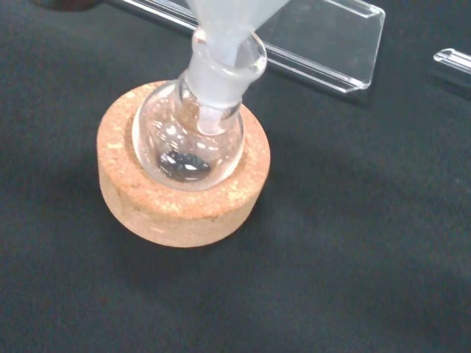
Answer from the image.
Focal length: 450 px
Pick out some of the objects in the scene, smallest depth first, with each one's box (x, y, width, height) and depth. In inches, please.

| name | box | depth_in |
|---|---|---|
| cork ring stand | [97, 82, 173, 166] | 7.1 |
| round glass flask | [132, 28, 134, 163] | 7.2 |
| clear acrylic tray | [113, 0, 273, 93] | 12.1 |

